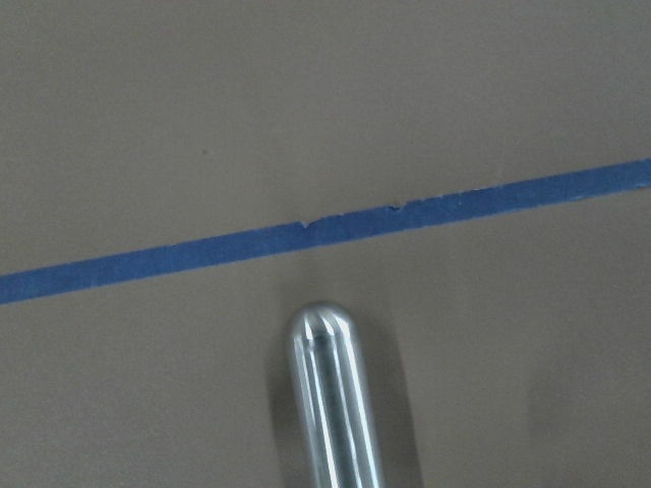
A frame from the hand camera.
### How far does the camera sit from the spot at (54, 266)?
approx. 6.5 inches

### How far off is the spot at (260, 360) from whoever took this picture?
approx. 6.6 inches

### What is the depth value of the spot at (418, 188)?
approx. 6.6 inches

